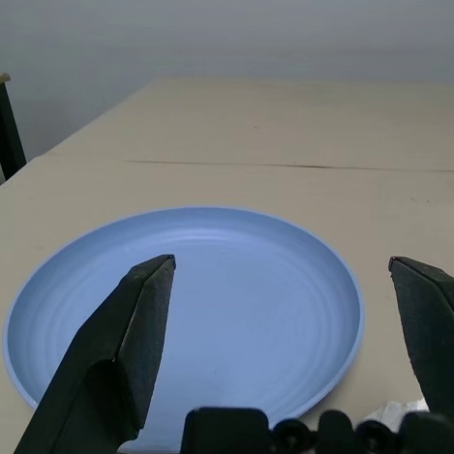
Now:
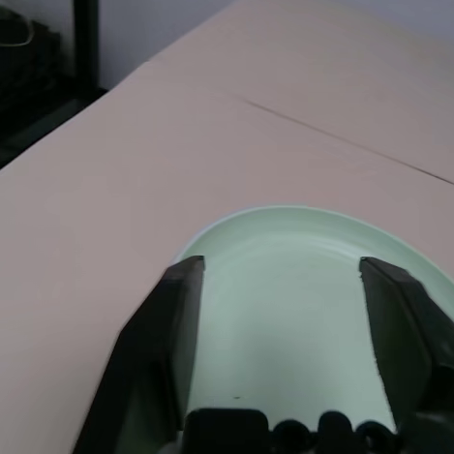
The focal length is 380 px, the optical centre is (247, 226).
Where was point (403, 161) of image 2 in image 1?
[281, 164]
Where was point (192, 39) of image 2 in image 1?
[85, 135]
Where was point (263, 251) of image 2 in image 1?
[136, 253]
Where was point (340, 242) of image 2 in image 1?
[207, 227]
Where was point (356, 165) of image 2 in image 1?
[236, 178]
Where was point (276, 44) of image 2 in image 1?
[163, 119]
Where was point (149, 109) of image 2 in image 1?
[40, 190]
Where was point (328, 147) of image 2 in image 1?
[210, 173]
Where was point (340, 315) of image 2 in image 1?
[213, 280]
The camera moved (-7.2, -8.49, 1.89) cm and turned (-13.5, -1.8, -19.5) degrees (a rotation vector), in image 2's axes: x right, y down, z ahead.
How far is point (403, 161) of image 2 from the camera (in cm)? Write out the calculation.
Match in image 1: (281, 164)
Lens distortion: small
Without the rotation = (281, 164) rotated by (13.5, 1.8, 19.5) degrees = (331, 87)
Shift in y = 87 - 161 = -74 px
Pixels from centre = 87 - 226 = -139 px
Depth = (focal length * move down - pixels from centre * move ahead) / shift = (380 * (-8.49) - (-139) * 1.89) / (-74) = (-3226.2 - (-262.71)) / (-74) = -2963.49 / (-74) = 40.0 cm
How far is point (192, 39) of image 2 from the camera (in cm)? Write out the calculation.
Match in image 1: (85, 135)
Lens distortion: small
Without the rotation = (85, 135) rotated by (13.5, 1.8, 19.5) degrees = (141, -18)
Shift in y = -18 - 39 = -57 px
Pixels from centre = -18 - 226 = -244 px
Depth = (focal length * move down - pixels from centre * move ahead) / shift = (380 * (-8.49) - (-244) * 1.89) / (-57) = (-3226.2 - (-461.16)) / (-57) = -2765.04 / (-57) = 48.5 cm
